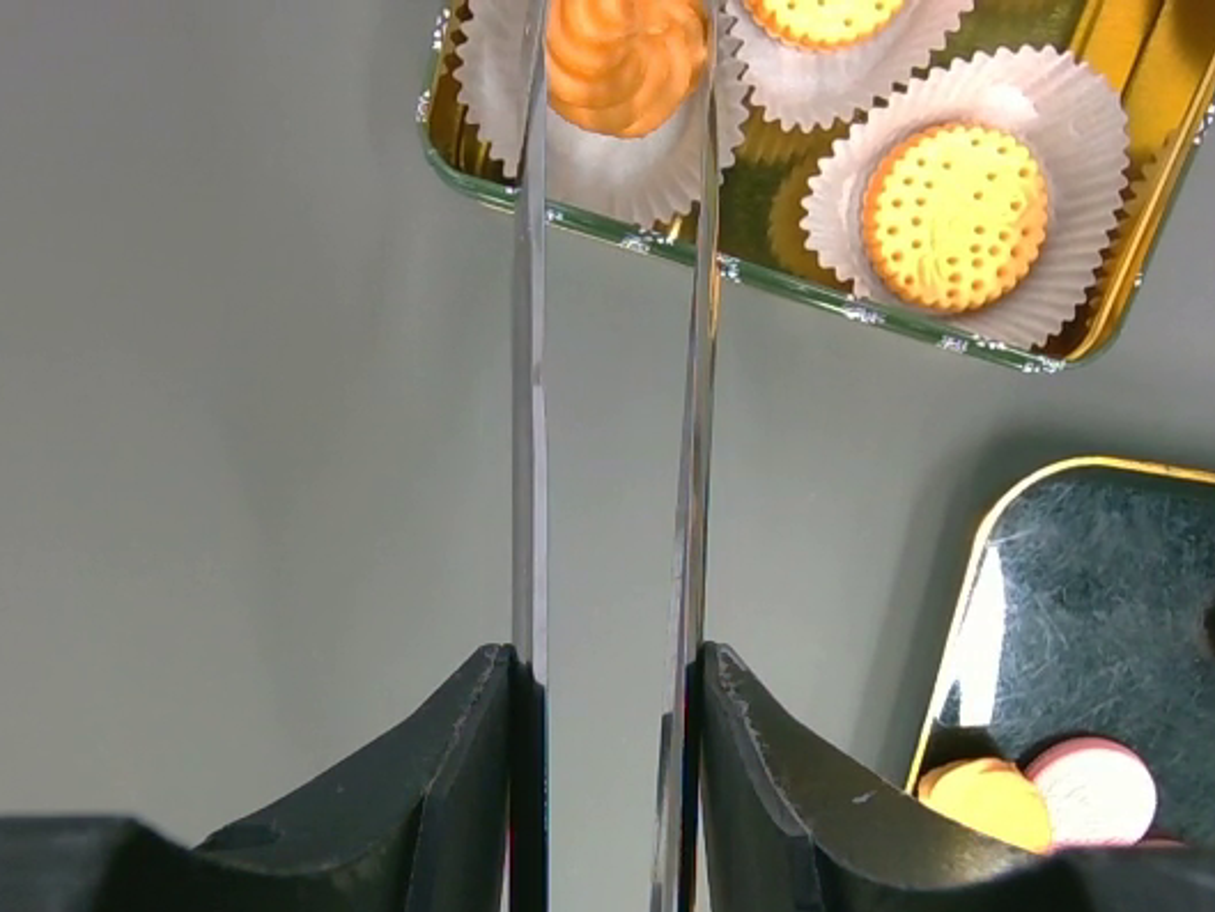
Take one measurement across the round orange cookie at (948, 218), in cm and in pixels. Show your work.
Real size ≈ 4.9 cm
Endpoints: (862, 218), (1048, 218)
Size in pixels = 1048 - 862 = 186 px
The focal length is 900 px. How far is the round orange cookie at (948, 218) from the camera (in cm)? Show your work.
Depth = focal length * real size / size in pixels = 900 * 4.9 / 186 = 23.7 cm
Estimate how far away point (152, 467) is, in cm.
27.5
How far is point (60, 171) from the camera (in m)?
0.251
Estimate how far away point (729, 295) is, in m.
0.257
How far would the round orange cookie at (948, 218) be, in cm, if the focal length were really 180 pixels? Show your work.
Depth = focal length * real size / size in pixels = 180 * 4.9 / 186 = 4.7 cm
